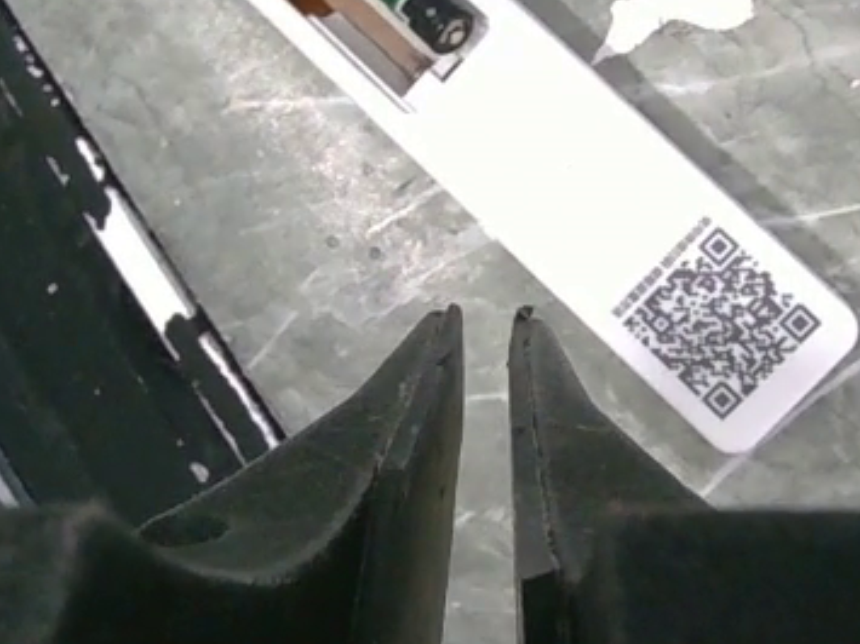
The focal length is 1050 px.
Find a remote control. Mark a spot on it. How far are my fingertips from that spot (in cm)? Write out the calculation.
Where the fingertips would meet: pixel (482, 338), depth ≈ 14.9 cm
Remote control: pixel (568, 175), depth ≈ 19.5 cm
Forward = object depth - fingertip depth = 19.5 - 14.9 = 4.6 cm
Right of the fingertips ≈ 1.4 cm
Down from the fingertips ≈ -2.4 cm
Straight-line distance = √(forward² + right² + down²) = √(4.6² + 1.4² + (-2.4)²) = 5.4 cm
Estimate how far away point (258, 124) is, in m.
0.230
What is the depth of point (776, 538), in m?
0.033
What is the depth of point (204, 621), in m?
0.044
